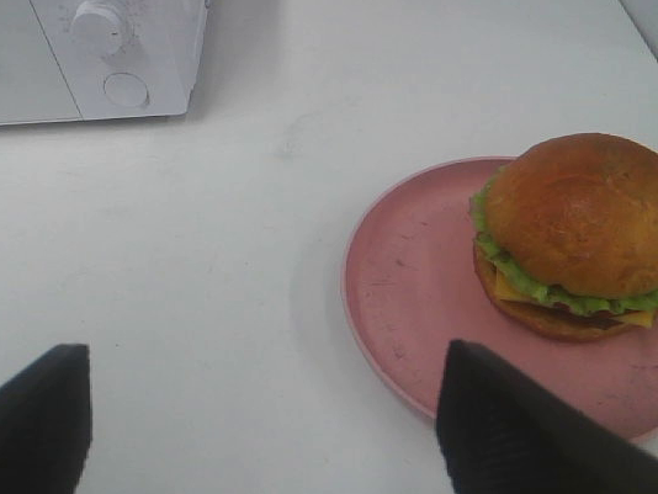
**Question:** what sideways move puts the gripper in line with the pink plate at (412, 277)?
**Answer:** Something like 10.4cm right.

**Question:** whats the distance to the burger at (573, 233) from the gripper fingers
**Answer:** 24.5cm away.

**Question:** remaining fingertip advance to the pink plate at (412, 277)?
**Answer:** 26.5cm ahead.

